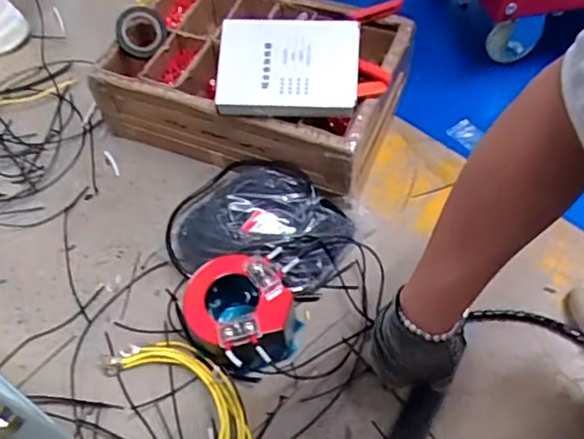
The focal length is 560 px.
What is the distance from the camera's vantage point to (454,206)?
0.433m

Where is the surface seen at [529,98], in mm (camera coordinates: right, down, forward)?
(159, -81, 388)

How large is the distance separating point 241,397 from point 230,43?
0.420 metres

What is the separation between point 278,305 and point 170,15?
540 mm

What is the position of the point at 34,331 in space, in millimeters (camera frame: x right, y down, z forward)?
(-323, 140, 684)

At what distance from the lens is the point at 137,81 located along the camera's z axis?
0.746 metres

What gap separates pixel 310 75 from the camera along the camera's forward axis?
68.6cm

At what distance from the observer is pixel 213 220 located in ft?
2.342

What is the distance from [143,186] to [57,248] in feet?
0.479

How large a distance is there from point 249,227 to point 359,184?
170mm

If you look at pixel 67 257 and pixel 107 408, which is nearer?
pixel 107 408

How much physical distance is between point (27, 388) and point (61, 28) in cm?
63.2

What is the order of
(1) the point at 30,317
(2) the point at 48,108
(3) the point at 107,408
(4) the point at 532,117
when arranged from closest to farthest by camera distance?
(4) the point at 532,117 < (3) the point at 107,408 < (1) the point at 30,317 < (2) the point at 48,108

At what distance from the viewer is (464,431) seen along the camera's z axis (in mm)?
599

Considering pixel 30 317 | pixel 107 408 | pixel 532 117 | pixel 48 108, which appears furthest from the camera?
pixel 48 108

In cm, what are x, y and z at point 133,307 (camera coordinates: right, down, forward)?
(-19.9, 11.0, 69.2)

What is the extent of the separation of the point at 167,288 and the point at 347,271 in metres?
0.227

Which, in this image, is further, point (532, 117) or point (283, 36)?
point (283, 36)

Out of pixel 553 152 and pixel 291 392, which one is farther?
pixel 291 392

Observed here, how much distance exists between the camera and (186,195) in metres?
0.787

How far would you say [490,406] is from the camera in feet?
2.009

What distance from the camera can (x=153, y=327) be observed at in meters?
0.680

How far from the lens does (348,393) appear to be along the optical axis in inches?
24.71
